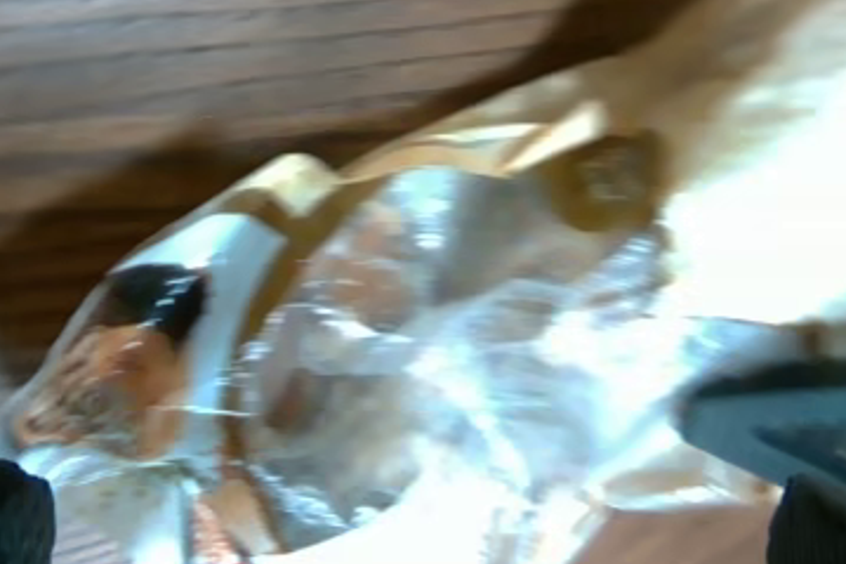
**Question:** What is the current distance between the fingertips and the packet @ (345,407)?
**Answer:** 3.7 cm.

